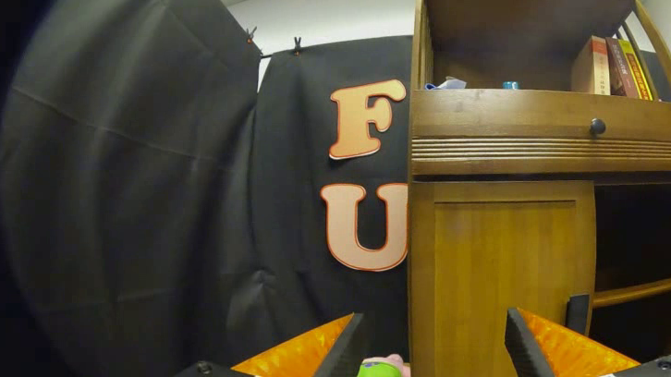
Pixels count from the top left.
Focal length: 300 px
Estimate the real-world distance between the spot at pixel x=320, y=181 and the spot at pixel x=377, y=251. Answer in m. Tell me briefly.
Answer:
About 0.339 meters.
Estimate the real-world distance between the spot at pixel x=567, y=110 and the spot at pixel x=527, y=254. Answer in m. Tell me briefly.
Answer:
About 0.263 meters.
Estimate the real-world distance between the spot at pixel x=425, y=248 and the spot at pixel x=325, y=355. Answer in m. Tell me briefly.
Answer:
About 0.317 meters.
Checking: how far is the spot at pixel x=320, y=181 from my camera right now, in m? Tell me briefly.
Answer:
Somewhere near 1.052 meters.
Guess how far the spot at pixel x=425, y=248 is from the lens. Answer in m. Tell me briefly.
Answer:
About 0.397 meters.
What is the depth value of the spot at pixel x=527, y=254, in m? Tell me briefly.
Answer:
Depth: 0.343 meters.
